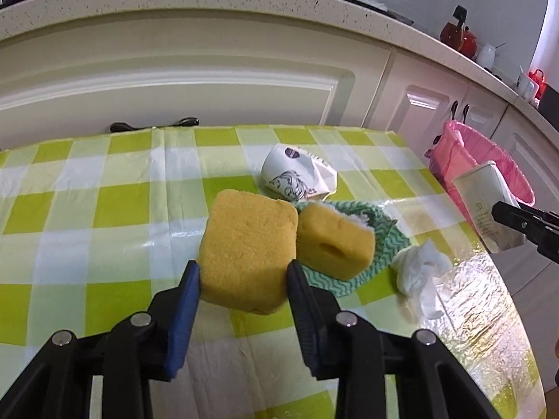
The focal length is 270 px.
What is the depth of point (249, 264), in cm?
12.5
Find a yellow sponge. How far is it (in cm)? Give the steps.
Location: (246, 250)
Opposite edges: (201, 242), (291, 260)
Apparent span = √((291 − 201)² + (260 − 242)²) = 92 px
Actual span ≈ 4.4 cm
Depth = focal length × actual span / apparent span = 270 × 4.4 / 92 = 12.9 cm
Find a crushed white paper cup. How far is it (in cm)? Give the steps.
Location: (298, 174)
Opposite edges: (265, 159), (332, 192)
Apparent span = √((332 − 265)² + (192 − 159)²) = 75 px
Actual span ≈ 7.3 cm
Depth = focal length × actual span / apparent span = 270 × 7.3 / 75 = 26.3 cm
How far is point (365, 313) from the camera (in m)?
0.205
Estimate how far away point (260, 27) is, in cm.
29.4
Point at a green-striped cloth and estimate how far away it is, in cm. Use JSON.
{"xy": [37, 240], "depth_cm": 20.7}
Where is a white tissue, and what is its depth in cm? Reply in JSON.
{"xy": [416, 264], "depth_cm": 19.5}
